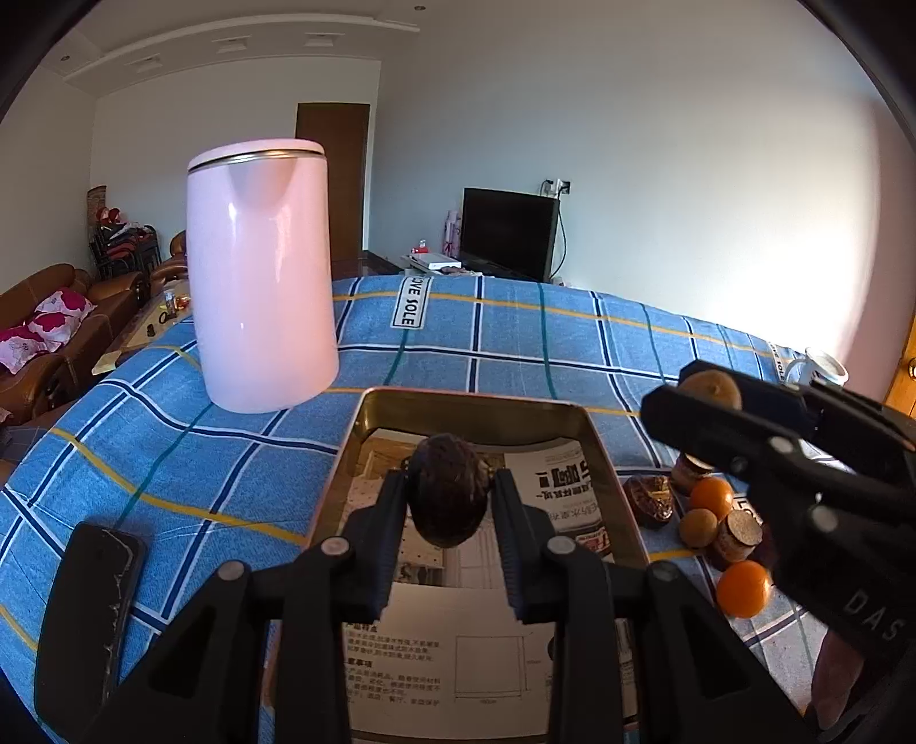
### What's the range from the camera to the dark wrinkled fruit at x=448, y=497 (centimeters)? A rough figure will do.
10

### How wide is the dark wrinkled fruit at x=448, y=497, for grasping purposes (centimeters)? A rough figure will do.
3

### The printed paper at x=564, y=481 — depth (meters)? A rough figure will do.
0.22

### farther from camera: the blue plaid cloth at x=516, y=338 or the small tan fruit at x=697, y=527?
blue plaid cloth

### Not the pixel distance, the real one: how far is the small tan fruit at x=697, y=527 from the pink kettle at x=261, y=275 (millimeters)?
344

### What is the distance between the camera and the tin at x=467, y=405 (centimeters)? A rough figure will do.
23

